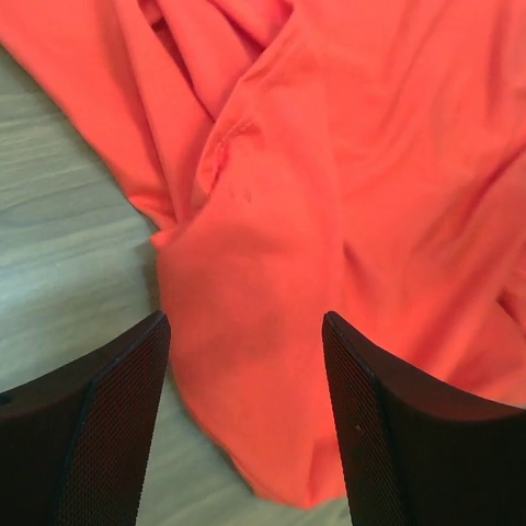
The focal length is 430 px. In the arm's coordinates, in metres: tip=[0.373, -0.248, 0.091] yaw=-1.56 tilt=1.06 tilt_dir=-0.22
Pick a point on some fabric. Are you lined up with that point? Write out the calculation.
Fabric: at (391, 164)
Where the gripper would land, going straight down: (201, 317)
Error right in the picture: about 0.127 m
Error up in the picture: about 0.098 m
Picture right, in the arm's axes = (cos(yaw), sin(yaw)) = (cos(-1.56), sin(-1.56)) = (0.011, -1.000)
Picture up, in the arm's axes = (-sin(yaw), cos(yaw)) = (1.000, 0.011)
Move = error right * picture right + error up * picture up = 0.127 * (0.011, -1.000) + 0.098 * (1.000, 0.011) = (0.099, -0.126) m
New position = tip + move = (0.373, -0.248) + (0.099, -0.126) = (0.472, -0.374) m
Length of the move = sqrt(0.099^2 + (-0.126)^2) = 0.160 m
Lined up (within 0.02 m)? 0.160 >= 0.02, so no
